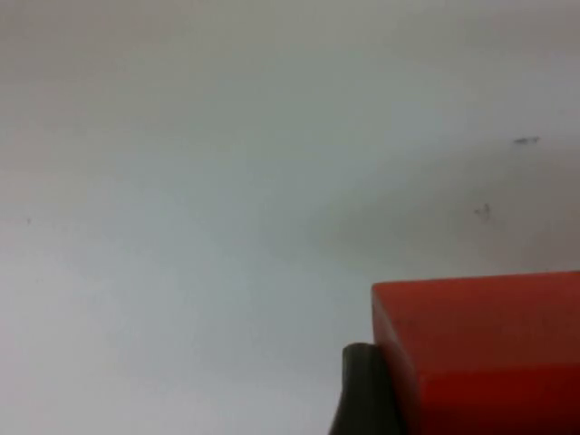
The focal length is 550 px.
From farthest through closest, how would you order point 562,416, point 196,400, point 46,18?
point 196,400, point 46,18, point 562,416

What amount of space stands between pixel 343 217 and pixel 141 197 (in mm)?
94

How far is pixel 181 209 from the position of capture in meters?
0.255

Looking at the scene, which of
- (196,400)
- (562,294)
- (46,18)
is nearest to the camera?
(562,294)

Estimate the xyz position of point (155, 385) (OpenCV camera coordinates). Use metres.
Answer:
(-0.064, 0.073, 0.267)

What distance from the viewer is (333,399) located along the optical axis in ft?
0.886

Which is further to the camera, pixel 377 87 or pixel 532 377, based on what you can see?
pixel 377 87

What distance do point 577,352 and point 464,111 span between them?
18.8cm

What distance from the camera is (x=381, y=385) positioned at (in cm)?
9.4

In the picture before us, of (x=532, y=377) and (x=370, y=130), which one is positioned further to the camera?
(x=370, y=130)

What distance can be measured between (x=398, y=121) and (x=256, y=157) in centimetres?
6.6

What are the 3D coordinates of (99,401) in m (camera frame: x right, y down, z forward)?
(-0.091, 0.081, 0.267)

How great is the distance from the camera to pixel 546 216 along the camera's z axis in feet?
0.851

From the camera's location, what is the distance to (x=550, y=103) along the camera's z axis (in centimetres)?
25.1

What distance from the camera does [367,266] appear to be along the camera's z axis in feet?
0.857

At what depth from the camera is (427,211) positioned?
0.846 ft

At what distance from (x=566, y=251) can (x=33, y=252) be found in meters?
0.248

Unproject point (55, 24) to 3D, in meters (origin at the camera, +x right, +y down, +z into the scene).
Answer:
(-0.101, -0.091, 0.241)

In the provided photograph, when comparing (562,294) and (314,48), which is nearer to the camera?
(562,294)

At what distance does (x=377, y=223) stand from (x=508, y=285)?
144 millimetres

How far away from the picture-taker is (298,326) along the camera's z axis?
26.5cm

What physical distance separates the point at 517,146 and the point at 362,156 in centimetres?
7.1

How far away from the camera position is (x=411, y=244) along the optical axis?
0.853 feet
